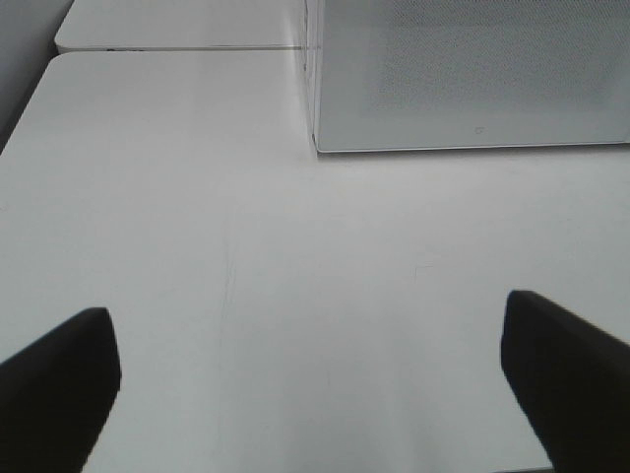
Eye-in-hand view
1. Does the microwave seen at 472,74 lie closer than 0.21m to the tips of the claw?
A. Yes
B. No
B.
